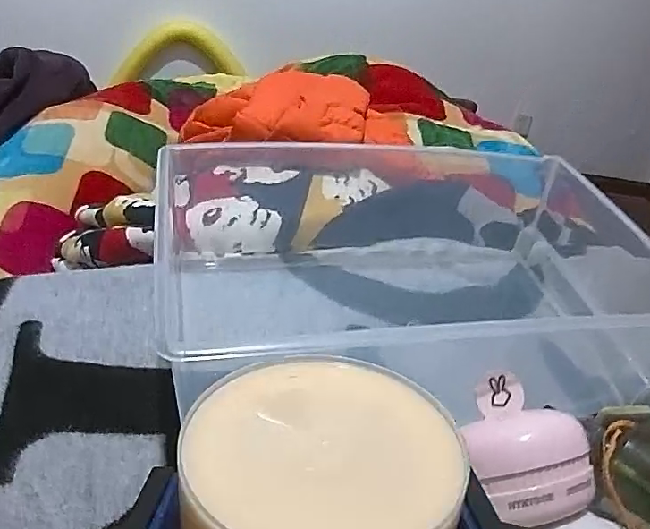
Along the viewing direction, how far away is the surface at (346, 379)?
about 0.109 m
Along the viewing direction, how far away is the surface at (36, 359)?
about 0.243 m
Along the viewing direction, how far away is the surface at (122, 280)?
about 0.303 m
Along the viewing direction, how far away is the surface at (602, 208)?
about 0.307 m
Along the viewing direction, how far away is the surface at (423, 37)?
about 1.832 m
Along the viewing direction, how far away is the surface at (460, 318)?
about 0.313 m
